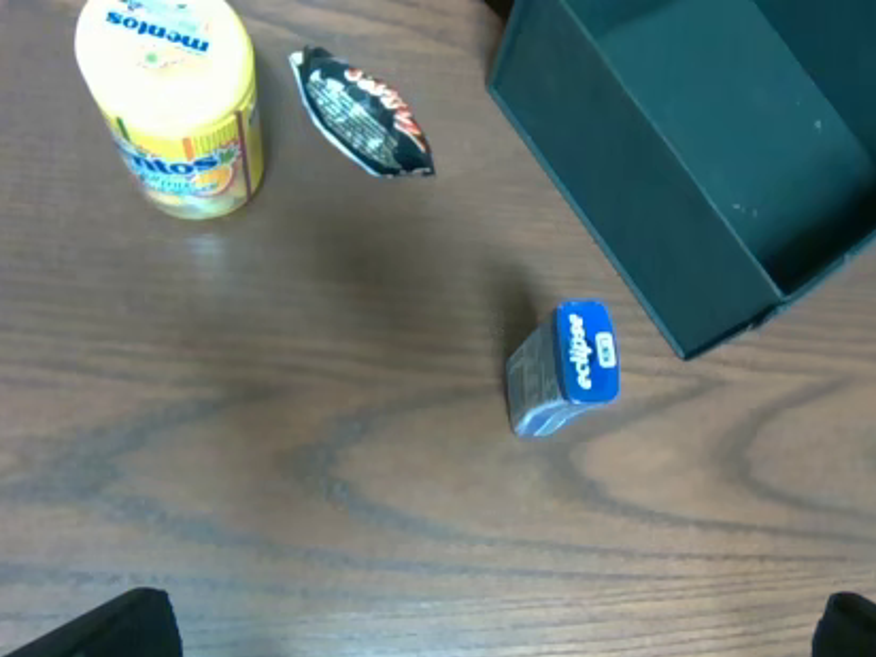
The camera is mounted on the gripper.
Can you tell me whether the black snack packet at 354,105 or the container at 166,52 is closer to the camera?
container
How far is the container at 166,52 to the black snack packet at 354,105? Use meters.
0.108
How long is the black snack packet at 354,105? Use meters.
0.084
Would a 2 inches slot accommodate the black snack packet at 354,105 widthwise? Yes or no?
yes
